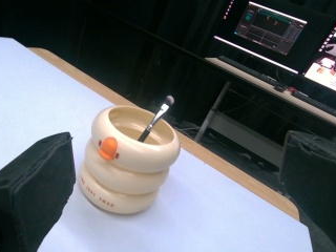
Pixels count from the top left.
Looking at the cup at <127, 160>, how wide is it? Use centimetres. The cup at <127, 160>: about 9.5 centimetres.
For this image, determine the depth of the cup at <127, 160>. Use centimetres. 22.2 centimetres, roughly.
